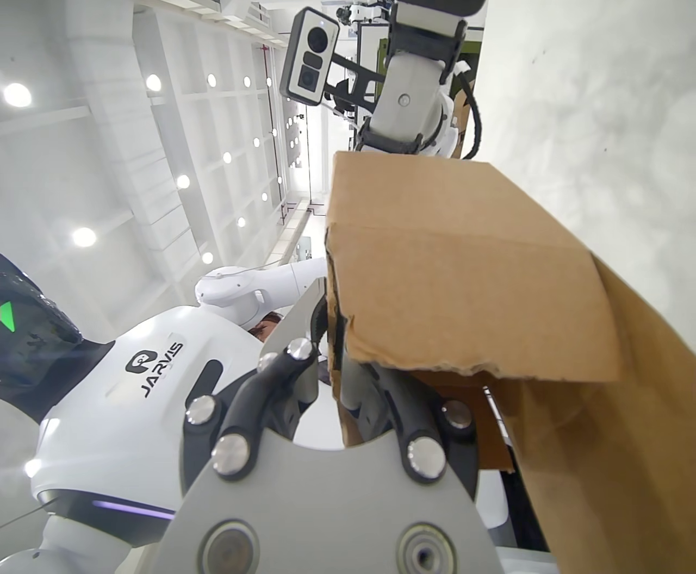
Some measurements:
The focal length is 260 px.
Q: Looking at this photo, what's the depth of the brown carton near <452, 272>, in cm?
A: ~6.9 centimeters
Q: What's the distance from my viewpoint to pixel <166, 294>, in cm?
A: ~456.8 centimeters
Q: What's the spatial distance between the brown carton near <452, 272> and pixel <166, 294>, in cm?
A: ~549.5 centimeters
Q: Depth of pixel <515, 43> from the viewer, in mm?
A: ~328 millimeters
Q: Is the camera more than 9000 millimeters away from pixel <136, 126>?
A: no
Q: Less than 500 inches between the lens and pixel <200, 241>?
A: yes
